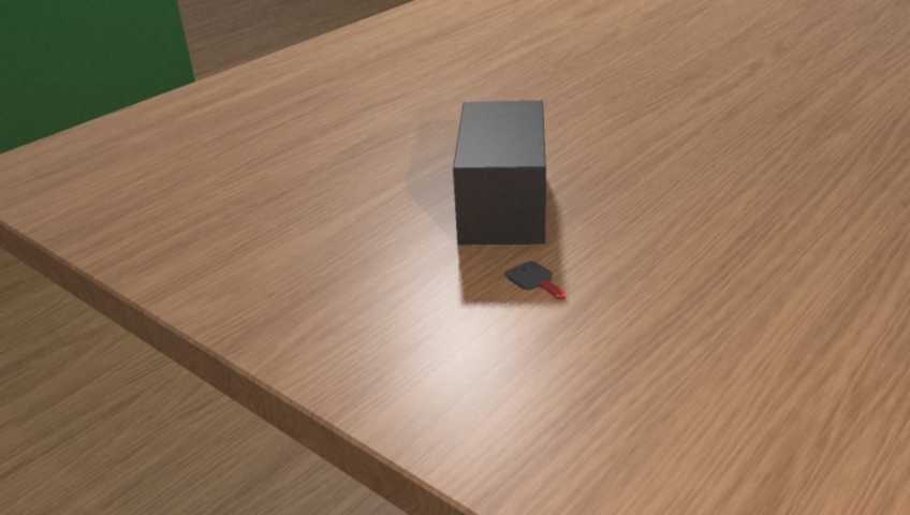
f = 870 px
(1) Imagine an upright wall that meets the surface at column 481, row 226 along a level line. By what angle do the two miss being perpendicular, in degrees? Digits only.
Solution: 90
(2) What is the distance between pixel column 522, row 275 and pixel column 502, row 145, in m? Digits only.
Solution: 0.09
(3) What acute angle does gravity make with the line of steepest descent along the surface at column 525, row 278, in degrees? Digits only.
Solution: 89
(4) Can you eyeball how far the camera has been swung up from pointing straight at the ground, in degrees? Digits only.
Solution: 58
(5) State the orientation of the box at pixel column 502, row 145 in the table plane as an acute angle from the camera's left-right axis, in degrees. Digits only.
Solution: 86
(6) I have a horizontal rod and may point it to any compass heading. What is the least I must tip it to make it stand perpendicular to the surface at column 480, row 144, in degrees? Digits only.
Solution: 90
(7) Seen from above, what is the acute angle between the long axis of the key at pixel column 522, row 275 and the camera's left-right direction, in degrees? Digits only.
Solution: 54
